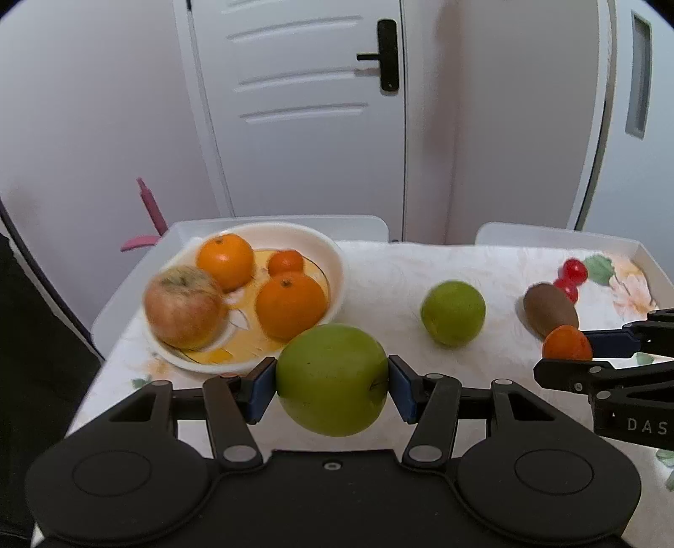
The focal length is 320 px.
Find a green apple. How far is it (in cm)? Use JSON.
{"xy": [333, 369], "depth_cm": 12.3}
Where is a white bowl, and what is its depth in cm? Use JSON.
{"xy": [310, 242], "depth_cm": 33.2}
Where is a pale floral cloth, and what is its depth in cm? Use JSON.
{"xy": [391, 276], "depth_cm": 31.9}
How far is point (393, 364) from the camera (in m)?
0.13
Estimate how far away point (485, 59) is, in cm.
57.8
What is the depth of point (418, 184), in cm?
117.9
